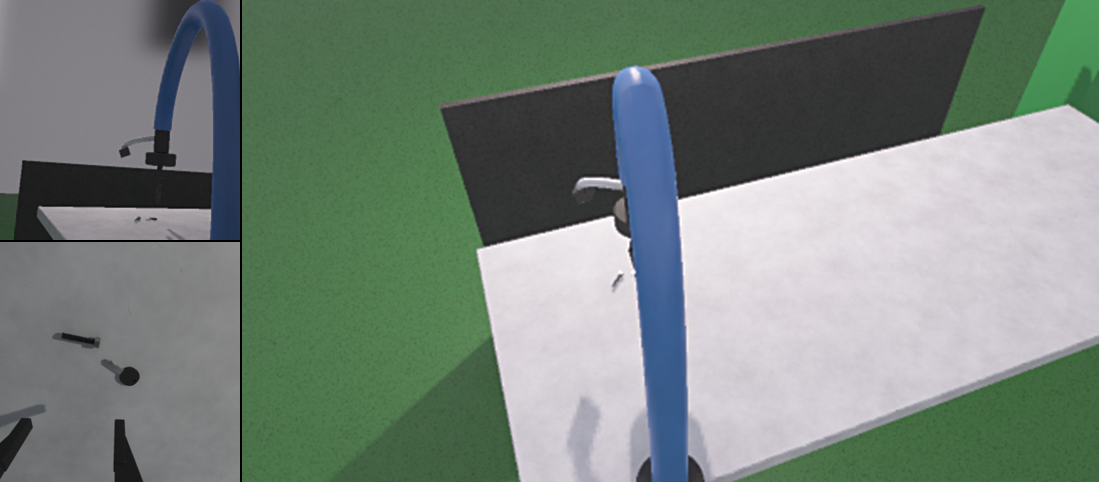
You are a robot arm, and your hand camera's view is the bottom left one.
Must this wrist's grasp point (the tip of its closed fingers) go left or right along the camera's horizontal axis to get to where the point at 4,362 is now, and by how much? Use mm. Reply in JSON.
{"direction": "left", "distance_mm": 78}

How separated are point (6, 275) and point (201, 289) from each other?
0.525 ft

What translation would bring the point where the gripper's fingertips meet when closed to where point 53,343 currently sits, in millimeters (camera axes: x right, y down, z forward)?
(-28, -63, 34)

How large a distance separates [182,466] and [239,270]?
237 millimetres

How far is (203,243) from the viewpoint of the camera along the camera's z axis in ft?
0.44

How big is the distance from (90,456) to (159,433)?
0.09 m

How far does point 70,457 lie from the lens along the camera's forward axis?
0.23m

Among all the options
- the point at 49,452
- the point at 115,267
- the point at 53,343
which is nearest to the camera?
the point at 115,267

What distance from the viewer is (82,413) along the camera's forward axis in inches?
7.80

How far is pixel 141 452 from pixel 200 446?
75 millimetres

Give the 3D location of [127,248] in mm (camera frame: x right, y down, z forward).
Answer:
(6, -88, 135)

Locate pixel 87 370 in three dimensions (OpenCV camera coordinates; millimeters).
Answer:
(-33, 8, 176)

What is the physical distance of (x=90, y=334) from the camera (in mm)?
162

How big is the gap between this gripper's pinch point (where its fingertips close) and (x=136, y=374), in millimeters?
75

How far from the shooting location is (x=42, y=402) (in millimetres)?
191

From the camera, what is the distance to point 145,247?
0.14 meters

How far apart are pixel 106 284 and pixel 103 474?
9.43 inches

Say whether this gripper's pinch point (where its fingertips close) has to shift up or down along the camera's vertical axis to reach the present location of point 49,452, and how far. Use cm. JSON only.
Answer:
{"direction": "down", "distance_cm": 7.0}

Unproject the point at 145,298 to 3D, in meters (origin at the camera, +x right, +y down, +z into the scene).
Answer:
(0.022, -0.054, 0.150)

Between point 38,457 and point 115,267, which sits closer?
point 115,267

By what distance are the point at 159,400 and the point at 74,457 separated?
0.441ft

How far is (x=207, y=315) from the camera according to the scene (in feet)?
0.52

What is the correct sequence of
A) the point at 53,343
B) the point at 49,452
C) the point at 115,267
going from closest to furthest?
1. the point at 115,267
2. the point at 53,343
3. the point at 49,452

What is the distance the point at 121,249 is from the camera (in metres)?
0.14

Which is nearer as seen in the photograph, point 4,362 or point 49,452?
point 4,362

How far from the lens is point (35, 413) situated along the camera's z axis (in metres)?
0.20
